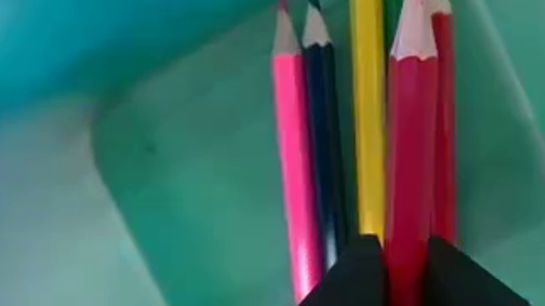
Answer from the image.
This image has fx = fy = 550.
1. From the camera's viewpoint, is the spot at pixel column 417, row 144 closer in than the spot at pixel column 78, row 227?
Yes.
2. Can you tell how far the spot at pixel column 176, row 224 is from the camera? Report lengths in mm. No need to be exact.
Roughly 154 millimetres from the viewpoint.
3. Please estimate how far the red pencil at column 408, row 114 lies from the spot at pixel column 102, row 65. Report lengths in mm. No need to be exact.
Around 83 millimetres, point to point.
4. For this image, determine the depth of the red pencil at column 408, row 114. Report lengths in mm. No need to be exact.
Looks like 86 millimetres.
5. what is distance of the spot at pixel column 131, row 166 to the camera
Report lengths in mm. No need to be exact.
Depth: 155 millimetres.
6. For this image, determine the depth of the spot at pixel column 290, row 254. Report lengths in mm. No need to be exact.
It's roughly 145 millimetres from the lens.
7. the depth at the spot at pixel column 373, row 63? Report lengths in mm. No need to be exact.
That's 123 millimetres.
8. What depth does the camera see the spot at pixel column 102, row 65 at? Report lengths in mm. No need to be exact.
Estimated at 140 millimetres.
